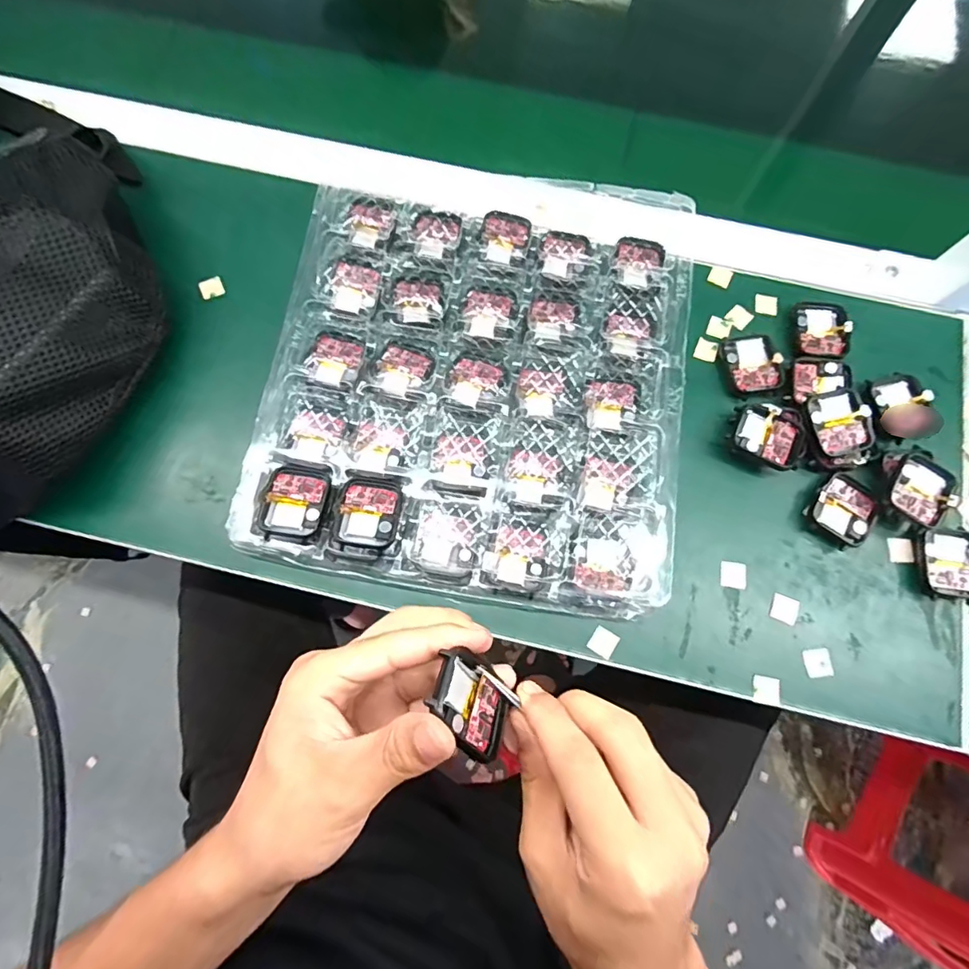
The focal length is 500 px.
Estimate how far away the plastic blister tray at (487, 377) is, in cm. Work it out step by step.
Edges: (270, 368), (680, 438)
Real span ≈ 28.2 cm
Span in the image = √((680 − 270)² + (438 − 368)²) = 416 px
Depth = focal length × real span / span in the image = 500 × 28.2 / 416 = 33.9 cm
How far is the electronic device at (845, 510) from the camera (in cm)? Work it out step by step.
Edges: (815, 491), (871, 528)
Real span ≈ 4.4 cm
Span in the image = √((871 − 815)² + (528 − 491)²) = 67 px
Depth = focal length × real span / span in the image = 500 × 4.4 / 67 = 32.8 cm
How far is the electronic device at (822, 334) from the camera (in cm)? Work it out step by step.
Edges: (791, 330), (853, 330)
Real span ≈ 4.4 cm
Span in the image = 853 − 791 = 62 px
Depth = focal length × real span / span in the image = 500 × 4.4 / 62 = 35.5 cm
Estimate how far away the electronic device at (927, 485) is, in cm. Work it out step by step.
Edges: (897, 464), (956, 506)
Real span ≈ 4.6 cm
Span in the image = √((956 − 897)² + (506 − 464)²) = 72 px
Depth = focal length × real span / span in the image = 500 × 4.6 / 72 = 31.9 cm
